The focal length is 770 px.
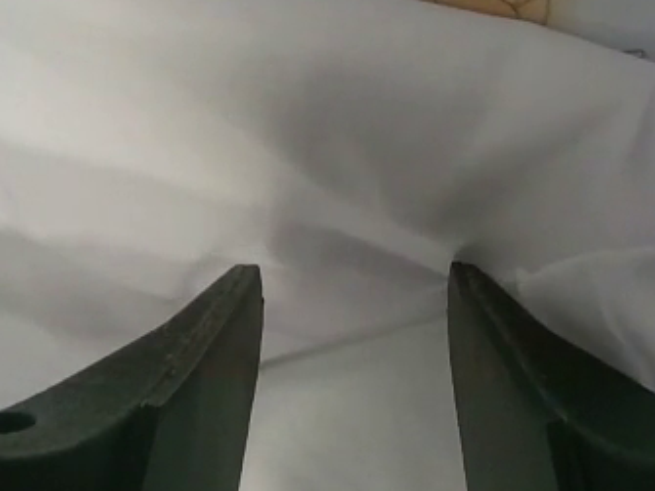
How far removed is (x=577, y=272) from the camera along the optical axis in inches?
5.29

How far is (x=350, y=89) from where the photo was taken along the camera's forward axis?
0.127 meters

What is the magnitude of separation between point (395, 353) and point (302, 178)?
0.049 metres

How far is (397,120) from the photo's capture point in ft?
0.419

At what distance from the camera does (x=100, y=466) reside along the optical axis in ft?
0.206

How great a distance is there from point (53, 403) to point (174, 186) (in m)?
0.089

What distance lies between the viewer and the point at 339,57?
12.3 cm

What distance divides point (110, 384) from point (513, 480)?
47 millimetres

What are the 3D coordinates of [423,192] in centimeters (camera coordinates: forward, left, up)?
(13.9, -1.7, 1.0)

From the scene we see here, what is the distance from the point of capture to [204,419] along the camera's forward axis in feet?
0.326

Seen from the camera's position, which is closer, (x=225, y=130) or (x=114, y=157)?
(x=225, y=130)

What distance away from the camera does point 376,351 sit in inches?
6.99

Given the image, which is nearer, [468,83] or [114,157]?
[468,83]

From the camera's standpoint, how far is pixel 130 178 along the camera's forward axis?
6.77 inches

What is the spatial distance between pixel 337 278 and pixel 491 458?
70mm

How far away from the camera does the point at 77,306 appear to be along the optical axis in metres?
0.224

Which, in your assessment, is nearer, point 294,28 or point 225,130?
point 294,28

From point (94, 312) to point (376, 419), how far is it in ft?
0.288

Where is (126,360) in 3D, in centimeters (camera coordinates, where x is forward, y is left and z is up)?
(9.8, 2.5, -1.4)

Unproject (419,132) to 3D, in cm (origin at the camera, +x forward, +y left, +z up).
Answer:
(12.8, -1.5, 1.9)

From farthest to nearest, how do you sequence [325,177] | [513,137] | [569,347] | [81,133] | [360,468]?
[360,468] > [81,133] > [325,177] > [513,137] > [569,347]

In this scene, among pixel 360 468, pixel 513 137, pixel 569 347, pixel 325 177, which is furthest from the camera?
pixel 360 468
